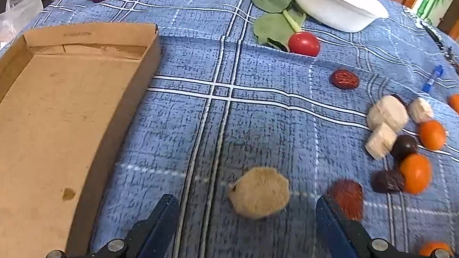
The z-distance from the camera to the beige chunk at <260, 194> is 12.8 centimeters.
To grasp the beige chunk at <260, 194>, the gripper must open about 3.6 centimeters.
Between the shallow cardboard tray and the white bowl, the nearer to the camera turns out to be the shallow cardboard tray.
